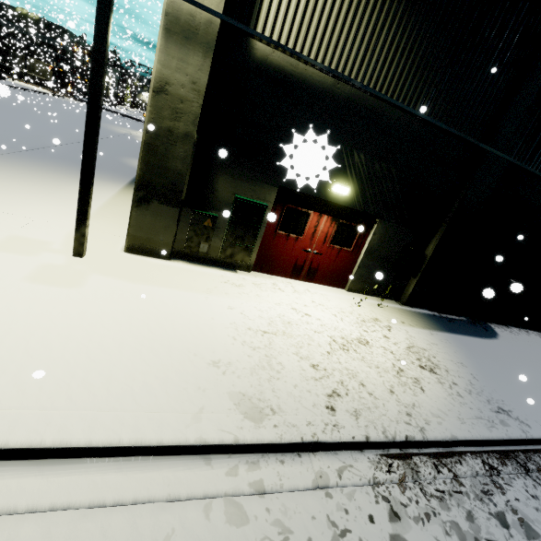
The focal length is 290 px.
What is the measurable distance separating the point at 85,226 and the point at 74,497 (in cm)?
445

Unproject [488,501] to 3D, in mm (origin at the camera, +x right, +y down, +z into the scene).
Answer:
(2957, 3133, 3994)

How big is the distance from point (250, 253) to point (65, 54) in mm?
74340

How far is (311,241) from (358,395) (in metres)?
4.24

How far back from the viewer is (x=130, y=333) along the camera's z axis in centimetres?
444

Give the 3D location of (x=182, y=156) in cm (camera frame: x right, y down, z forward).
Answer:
(-180, -234, 603)

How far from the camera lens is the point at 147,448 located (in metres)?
3.11

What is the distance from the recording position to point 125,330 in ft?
14.6

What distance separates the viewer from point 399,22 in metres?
5.95

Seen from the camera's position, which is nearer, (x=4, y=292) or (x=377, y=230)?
(x=4, y=292)

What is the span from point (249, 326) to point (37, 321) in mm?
3107

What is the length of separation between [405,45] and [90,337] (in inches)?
322

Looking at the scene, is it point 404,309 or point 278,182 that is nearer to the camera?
point 278,182

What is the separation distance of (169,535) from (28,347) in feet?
8.68

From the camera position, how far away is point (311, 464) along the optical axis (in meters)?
3.67

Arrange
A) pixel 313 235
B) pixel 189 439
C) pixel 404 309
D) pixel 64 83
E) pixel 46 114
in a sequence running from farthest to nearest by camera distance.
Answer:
pixel 64 83 > pixel 46 114 > pixel 404 309 > pixel 313 235 > pixel 189 439

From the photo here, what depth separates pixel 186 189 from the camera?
21.4ft

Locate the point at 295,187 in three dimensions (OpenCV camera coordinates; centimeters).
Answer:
(61, -200, 703)

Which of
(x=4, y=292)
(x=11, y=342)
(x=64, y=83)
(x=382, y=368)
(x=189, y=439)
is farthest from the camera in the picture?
(x=64, y=83)

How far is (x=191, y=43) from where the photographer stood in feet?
17.2

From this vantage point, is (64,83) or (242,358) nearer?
(242,358)

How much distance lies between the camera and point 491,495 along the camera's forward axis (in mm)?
4097

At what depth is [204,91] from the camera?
18.4ft
